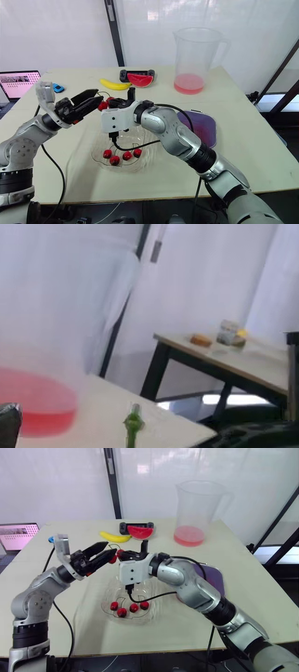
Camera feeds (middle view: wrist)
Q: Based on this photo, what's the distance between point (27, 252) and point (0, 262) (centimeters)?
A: The distance is about 3.4 centimeters.
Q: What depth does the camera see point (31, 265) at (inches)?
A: The camera is 18.8 inches from point (31, 265).
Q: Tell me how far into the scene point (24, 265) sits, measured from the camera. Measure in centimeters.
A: Roughly 47.7 centimeters.
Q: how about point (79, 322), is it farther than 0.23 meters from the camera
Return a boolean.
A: True
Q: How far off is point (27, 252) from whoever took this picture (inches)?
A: About 18.7 inches.
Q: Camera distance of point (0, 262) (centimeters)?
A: It's about 47.9 centimeters away.
